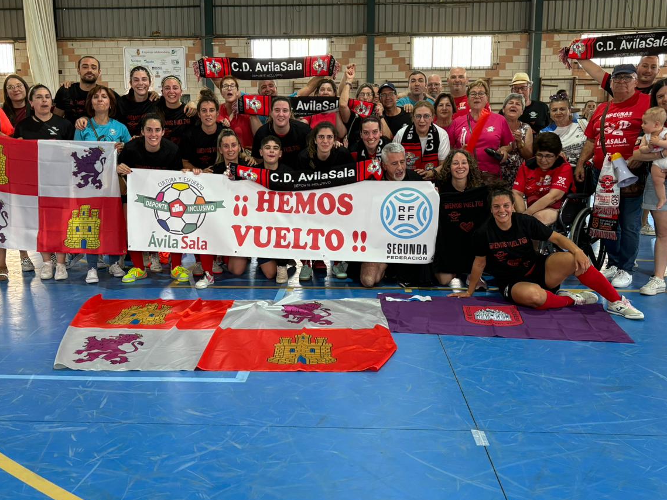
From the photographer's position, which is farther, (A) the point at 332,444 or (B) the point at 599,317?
(B) the point at 599,317

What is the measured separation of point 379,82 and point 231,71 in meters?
12.9

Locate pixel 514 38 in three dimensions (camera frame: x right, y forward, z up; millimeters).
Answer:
(5613, 19167, 6579)

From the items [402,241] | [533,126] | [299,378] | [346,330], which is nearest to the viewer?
[299,378]

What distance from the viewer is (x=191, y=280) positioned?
6544 millimetres

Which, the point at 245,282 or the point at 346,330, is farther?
the point at 245,282

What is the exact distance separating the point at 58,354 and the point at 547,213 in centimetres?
461

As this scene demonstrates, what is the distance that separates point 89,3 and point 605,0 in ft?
52.8

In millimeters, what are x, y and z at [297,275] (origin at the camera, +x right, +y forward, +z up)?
(-402, 6802, -287)

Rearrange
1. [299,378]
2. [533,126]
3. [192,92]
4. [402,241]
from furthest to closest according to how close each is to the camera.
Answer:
[192,92], [533,126], [402,241], [299,378]

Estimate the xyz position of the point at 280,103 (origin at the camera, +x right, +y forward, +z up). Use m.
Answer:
(-0.56, 6.39, 1.54)

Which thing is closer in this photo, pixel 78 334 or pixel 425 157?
pixel 78 334

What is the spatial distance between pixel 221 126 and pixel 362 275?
2329 mm

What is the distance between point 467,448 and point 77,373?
2.68 metres

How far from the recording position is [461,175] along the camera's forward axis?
604 centimetres

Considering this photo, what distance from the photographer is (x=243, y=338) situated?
482 cm

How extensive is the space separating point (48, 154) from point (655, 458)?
603 centimetres

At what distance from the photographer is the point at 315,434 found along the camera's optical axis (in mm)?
3449

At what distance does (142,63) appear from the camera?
1927 cm

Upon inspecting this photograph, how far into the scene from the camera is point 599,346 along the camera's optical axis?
4.76 meters

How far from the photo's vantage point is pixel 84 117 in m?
6.72

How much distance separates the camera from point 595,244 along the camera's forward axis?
8378 mm

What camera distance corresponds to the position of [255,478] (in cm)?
302
